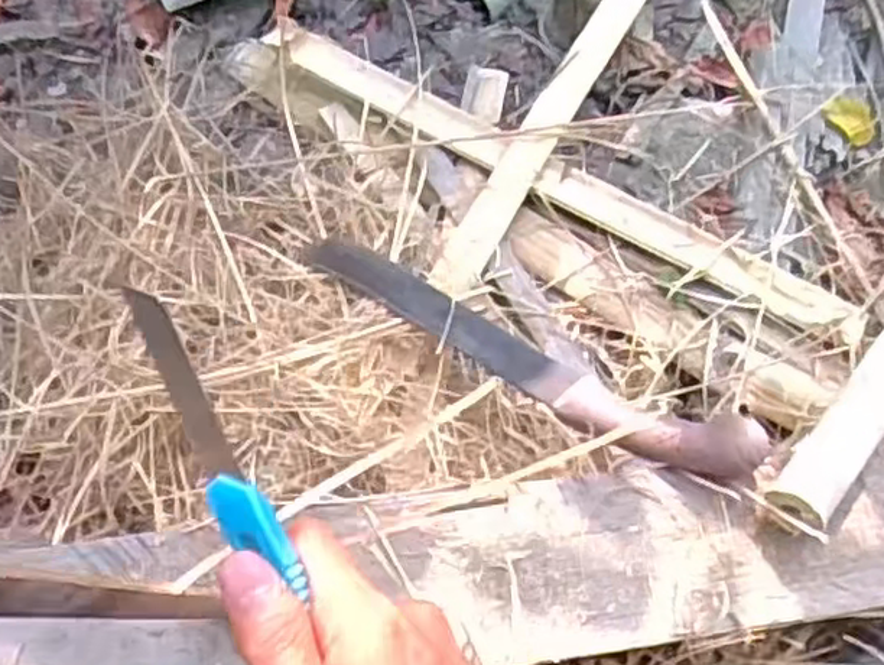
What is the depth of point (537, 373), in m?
0.669
